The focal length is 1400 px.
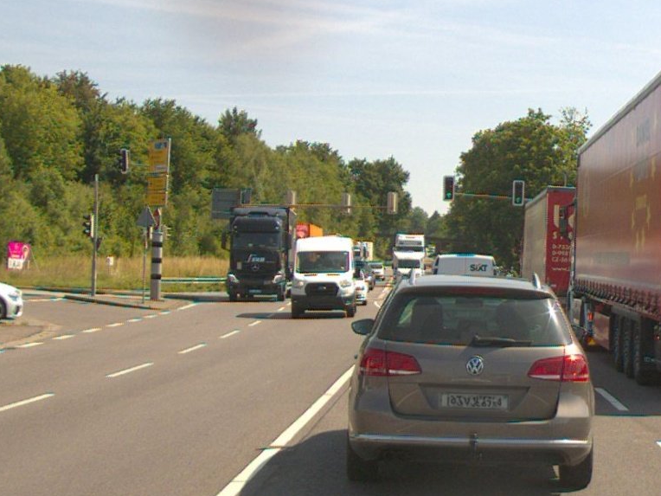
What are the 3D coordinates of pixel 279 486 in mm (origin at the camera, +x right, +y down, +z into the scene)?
(-347, 1583, 9853)

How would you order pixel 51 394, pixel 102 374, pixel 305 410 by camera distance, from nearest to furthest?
pixel 305 410, pixel 51 394, pixel 102 374

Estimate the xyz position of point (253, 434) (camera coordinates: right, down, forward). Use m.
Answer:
(-0.70, 1.64, 13.15)

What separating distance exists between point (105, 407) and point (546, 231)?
2735cm

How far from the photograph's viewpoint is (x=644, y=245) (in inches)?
743

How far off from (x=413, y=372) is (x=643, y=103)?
11.6 m

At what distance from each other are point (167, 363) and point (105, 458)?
40.0ft

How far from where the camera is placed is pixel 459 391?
29.4 feet

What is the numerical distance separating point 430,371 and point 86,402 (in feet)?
28.6

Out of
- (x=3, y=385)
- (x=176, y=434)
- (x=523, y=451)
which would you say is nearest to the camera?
(x=523, y=451)

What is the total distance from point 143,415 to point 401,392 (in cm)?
652

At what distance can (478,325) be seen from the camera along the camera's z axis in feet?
29.7

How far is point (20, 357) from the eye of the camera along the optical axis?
26.0 m

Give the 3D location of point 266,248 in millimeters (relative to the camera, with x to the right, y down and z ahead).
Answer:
(-2719, -8, 60764)

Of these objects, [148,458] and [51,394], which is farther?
[51,394]

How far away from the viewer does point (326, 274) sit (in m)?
44.8

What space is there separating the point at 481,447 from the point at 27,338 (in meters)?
24.8

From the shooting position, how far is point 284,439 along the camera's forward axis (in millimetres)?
12509

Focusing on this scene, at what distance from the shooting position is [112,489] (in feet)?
32.7

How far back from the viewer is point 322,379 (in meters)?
19.5

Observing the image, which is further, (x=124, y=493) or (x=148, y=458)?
(x=148, y=458)

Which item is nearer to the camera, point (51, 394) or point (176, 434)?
point (176, 434)

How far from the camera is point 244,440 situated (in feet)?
41.3
